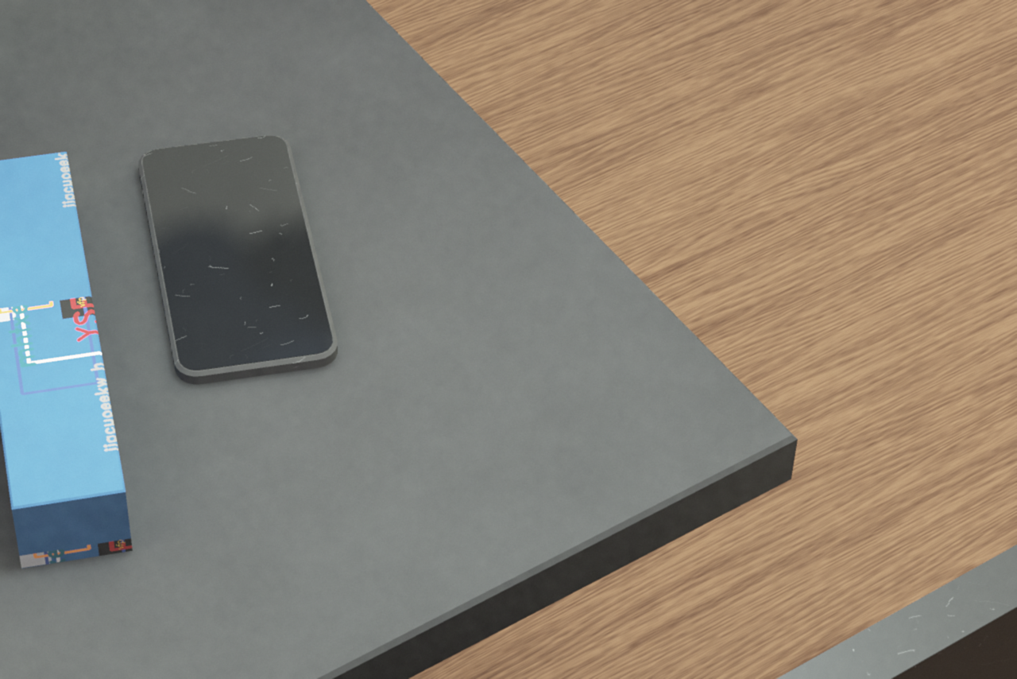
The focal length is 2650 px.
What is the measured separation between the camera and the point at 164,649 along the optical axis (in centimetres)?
103.6

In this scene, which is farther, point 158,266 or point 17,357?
point 158,266

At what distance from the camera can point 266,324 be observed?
3.769 feet

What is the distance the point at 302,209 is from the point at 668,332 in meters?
0.18

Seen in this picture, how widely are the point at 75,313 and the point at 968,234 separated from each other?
135.4 cm

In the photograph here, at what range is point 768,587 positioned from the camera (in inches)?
80.54

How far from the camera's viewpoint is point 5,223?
1.15 metres

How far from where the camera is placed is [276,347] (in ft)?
3.74

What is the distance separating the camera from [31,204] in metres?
1.15

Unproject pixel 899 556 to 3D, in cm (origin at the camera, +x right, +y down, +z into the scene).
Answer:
(30.6, 17.0, 207.1)

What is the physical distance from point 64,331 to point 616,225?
125.5 cm

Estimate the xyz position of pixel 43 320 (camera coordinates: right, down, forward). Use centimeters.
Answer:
(-19.4, -0.8, 110.5)

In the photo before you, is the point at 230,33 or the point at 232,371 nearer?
the point at 232,371

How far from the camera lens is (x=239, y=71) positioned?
127.7cm

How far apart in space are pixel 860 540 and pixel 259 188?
0.98 metres

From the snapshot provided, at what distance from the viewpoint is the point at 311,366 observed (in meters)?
1.14

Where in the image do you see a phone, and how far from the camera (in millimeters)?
(236, 260), 1176 millimeters

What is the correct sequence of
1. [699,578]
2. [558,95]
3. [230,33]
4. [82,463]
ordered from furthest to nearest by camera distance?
[558,95] > [699,578] > [230,33] > [82,463]
